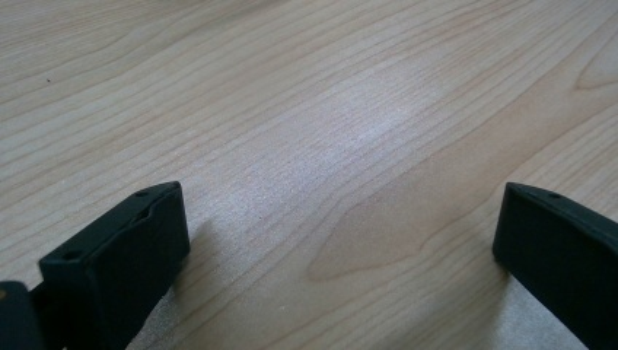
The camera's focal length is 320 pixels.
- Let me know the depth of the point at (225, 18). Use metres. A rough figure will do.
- About 0.14 m
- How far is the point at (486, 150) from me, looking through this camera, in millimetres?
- About 112 mm
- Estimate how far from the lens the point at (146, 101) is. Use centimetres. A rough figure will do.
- About 12 cm
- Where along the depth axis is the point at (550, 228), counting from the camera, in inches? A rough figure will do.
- About 3 in
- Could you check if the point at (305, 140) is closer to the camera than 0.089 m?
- No
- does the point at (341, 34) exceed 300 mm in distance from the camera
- No
